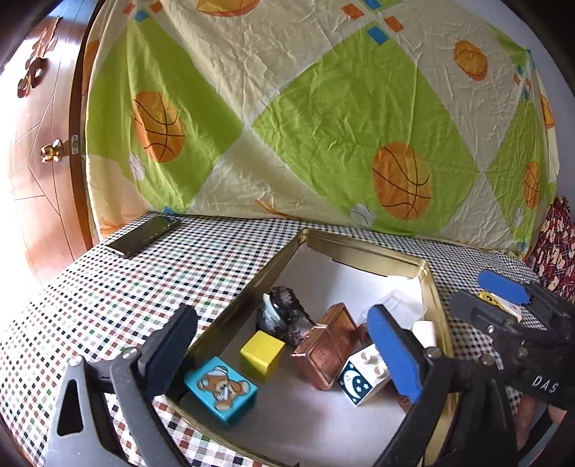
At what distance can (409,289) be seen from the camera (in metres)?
0.27

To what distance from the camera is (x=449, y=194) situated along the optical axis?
38.2 cm

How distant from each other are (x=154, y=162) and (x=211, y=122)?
5.82 inches

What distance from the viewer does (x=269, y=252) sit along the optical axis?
359mm

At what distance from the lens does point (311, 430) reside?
0.12m

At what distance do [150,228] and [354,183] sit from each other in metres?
0.41

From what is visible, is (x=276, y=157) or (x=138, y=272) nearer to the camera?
(x=138, y=272)

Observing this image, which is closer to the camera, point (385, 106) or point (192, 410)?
point (192, 410)

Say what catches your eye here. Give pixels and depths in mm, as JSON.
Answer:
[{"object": "bear", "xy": [221, 388], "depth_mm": 113}, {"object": "shallow gold metal tray", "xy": [363, 247], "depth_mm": 305}, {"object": "copper-coloured rectangular box", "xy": [329, 346], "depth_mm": 160}, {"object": "small yellow cube", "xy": [262, 354], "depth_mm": 148}, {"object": "dark flat phone", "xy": [143, 235], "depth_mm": 356}]

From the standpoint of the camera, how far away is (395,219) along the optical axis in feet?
1.41

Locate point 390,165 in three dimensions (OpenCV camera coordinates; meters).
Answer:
(0.213, -0.157, 0.371)

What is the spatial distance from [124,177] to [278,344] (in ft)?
1.72

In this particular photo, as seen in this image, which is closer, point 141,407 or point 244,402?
point 141,407

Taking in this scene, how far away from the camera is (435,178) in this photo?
0.37 metres

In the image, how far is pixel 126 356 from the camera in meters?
0.06

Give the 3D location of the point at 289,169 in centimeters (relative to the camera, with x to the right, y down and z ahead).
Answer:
(1.7, -14.9, 41.0)

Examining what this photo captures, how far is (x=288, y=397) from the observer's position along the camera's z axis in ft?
0.47

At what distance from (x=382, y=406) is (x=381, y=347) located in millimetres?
102
